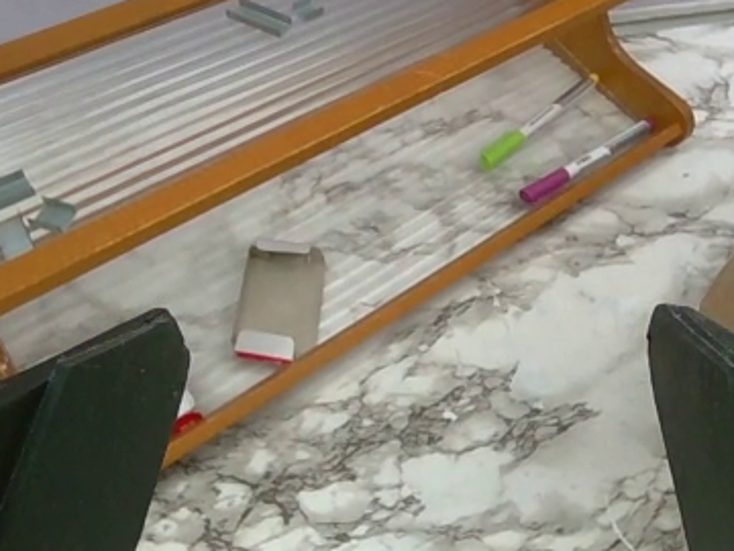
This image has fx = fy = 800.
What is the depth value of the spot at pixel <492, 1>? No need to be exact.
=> ~47 cm
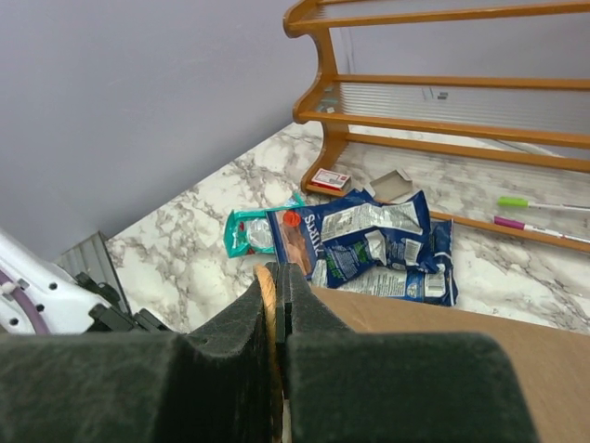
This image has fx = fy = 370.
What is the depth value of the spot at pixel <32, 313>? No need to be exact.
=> ~27 cm
